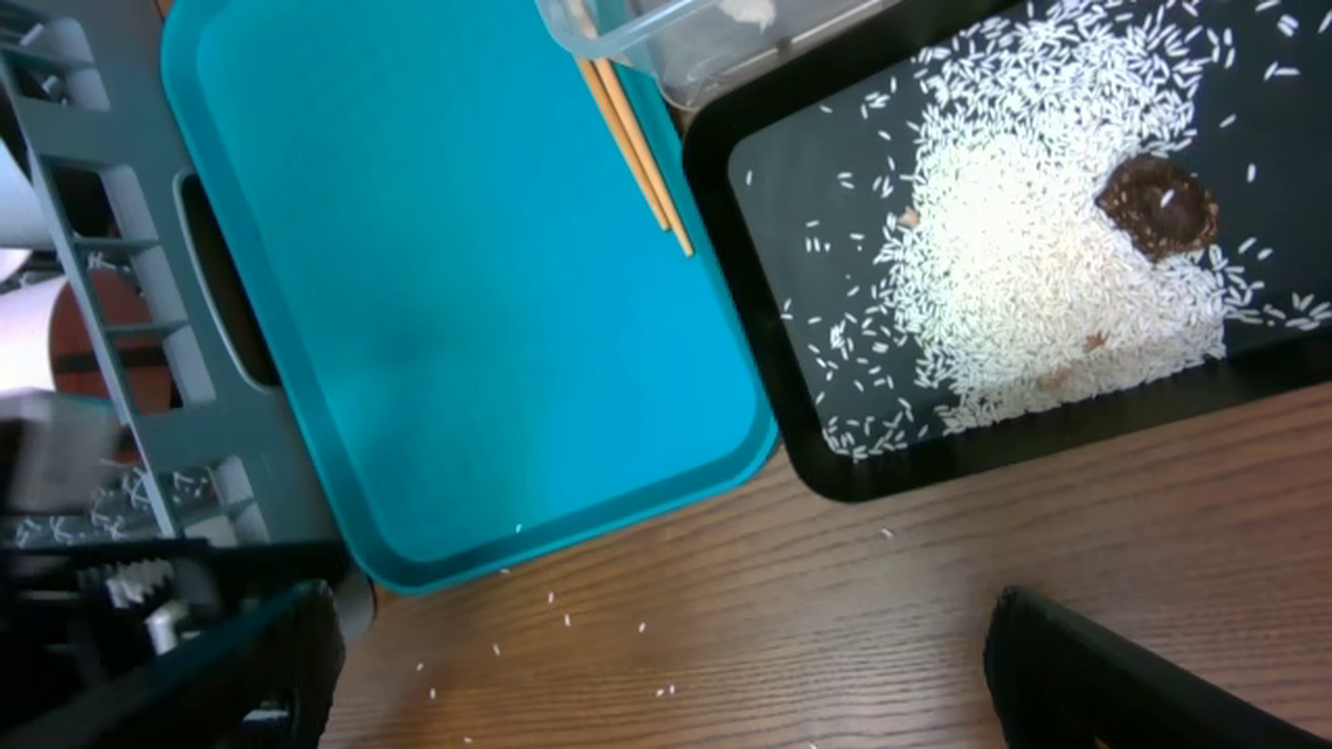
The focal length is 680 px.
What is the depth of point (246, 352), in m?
0.44
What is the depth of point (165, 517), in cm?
37.2
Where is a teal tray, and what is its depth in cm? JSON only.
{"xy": [502, 331], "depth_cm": 39.0}
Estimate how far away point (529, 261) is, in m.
0.38
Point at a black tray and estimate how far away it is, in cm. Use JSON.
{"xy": [1278, 360], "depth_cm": 25.7}
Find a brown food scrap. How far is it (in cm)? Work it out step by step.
Position in the image: (1158, 204)
Edge pixels: (1120, 166), (1202, 249)
Apparent span = sqrt((1202 - 1120)^2 + (249 - 166)^2) = 117 px
Actual span: about 4.4 cm
Distance from the camera = focal length * actual span / apparent span = 680 * 4.4 / 117 = 25.6 cm
